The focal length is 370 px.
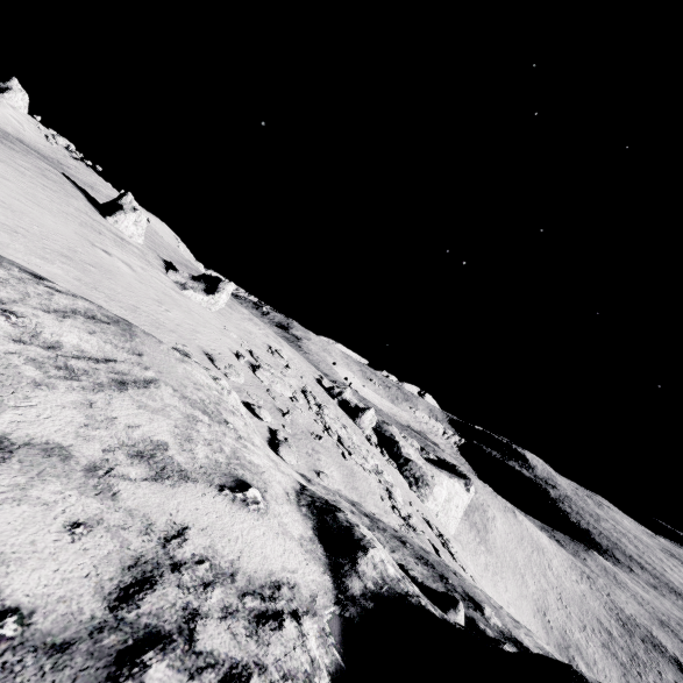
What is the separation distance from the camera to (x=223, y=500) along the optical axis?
6.09m

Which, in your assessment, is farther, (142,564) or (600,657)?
(600,657)

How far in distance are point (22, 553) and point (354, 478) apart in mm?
18344

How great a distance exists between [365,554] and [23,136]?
5018cm

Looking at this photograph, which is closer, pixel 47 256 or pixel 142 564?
pixel 142 564

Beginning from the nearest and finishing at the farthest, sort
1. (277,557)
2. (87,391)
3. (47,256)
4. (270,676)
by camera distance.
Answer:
(270,676) < (277,557) < (87,391) < (47,256)

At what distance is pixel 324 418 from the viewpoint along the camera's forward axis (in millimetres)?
25927

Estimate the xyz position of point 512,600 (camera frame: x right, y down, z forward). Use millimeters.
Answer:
(25238, 38337, 55185)

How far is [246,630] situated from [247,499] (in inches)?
94.0

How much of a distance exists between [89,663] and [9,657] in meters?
0.58

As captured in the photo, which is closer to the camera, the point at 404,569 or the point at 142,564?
the point at 142,564

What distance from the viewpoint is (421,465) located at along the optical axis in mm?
44451

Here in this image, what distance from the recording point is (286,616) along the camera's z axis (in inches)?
188

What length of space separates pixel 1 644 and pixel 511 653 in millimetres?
7616

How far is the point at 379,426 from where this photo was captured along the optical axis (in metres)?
47.4

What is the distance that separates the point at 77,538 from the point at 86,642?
3.69ft

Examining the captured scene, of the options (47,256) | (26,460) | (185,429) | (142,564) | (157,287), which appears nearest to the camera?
(142,564)

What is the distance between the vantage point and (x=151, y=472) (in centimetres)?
570

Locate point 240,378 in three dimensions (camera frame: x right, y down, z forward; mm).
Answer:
(-4655, 1737, 17092)

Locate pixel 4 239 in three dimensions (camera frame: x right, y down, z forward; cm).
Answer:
(-984, -297, 1075)

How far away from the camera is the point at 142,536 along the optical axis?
4.58 meters

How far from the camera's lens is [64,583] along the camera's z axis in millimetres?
3620

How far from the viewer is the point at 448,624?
708 cm
